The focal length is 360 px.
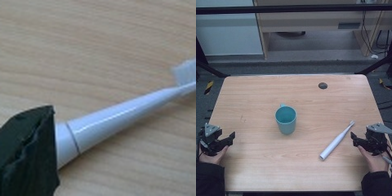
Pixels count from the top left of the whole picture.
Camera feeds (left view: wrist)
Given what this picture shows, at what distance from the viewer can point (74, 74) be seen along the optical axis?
20.7 centimetres

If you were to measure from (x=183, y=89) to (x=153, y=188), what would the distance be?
0.174 ft

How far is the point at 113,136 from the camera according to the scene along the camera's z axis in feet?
0.592

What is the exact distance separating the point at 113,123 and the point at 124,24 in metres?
0.083

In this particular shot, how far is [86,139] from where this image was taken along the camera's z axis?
16.6 cm

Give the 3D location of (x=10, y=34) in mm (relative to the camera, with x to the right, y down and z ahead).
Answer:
(-53, -39, 232)

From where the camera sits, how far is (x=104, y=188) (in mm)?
164

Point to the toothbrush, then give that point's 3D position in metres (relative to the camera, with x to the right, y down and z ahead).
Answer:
(114, 119), at (0.008, 0.010, 0.171)

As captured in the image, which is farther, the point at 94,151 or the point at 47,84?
the point at 47,84

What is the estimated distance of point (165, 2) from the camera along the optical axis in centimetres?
24.0

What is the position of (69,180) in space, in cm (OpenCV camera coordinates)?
(-1.3, 3.8, 16.9)

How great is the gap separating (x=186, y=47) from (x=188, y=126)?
0.056 m

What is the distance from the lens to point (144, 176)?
0.166 m

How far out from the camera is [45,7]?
0.246m

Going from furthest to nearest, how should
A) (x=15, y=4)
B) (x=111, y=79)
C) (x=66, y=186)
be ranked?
(x=15, y=4) > (x=111, y=79) > (x=66, y=186)

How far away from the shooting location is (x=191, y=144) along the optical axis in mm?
173

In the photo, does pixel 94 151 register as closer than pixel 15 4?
Yes

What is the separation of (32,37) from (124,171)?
0.107 metres
